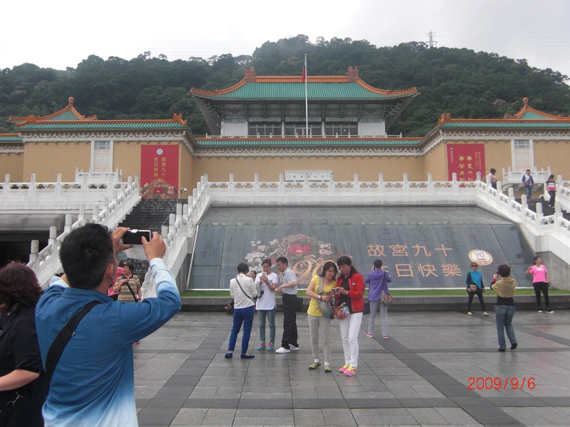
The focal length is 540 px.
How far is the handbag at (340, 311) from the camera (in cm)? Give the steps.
Endpoints: (343, 302), (343, 319)
True span ~ 23.2 cm
Span in pixels = 319 - 302 = 17 px
Depth = focal length * true span / span in pixels = 540 * 23.2 / 17 = 736.9 cm
